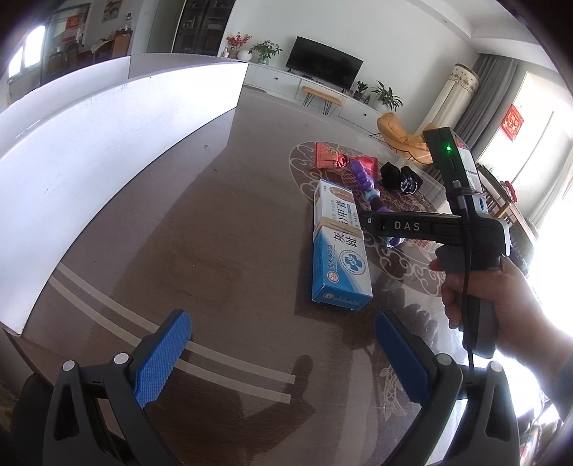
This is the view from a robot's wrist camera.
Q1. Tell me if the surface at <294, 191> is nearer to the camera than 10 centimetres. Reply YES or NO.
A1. NO

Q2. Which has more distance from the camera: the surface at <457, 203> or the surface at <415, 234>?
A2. The surface at <415, 234>

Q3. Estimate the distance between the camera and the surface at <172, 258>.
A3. Approx. 13.2 centimetres

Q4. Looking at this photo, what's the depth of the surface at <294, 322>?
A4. Approx. 13.3 centimetres

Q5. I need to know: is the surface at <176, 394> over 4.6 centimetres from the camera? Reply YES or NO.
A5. YES

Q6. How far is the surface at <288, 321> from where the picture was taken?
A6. Approx. 13.3 centimetres

